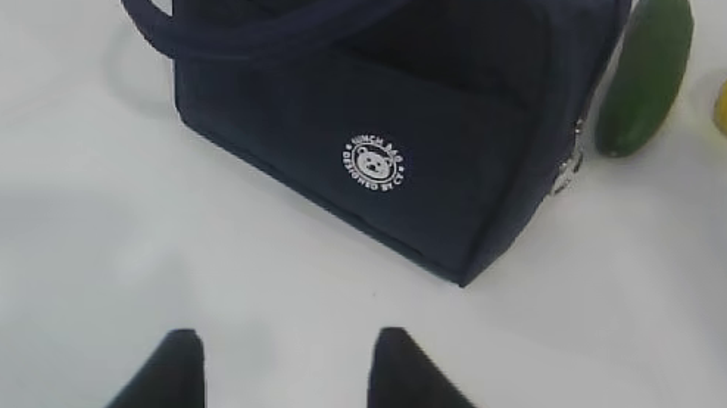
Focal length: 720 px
> How much further along its pointing direction must the tool tip go to reach the level of the white round logo, in centimetres? Number only.
24.0
> How much further along its pointing direction must the tool tip go to reach the level of the cucumber, in centimetres? Number only.
34.8
> How much further along its pointing direction must the tool tip go to reach the level of the handle strap, in centimetres? Number only.
16.3
> How much further along its pointing direction must the tool tip go to reach the level of the bag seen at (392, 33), in centimetres? Number only.
20.8
> Tell me which way, left or right, the TCP should go for the white round logo.
right
> Would the tool's pointing direction hit within 2 cm of the handle strap? (yes/no)
No.
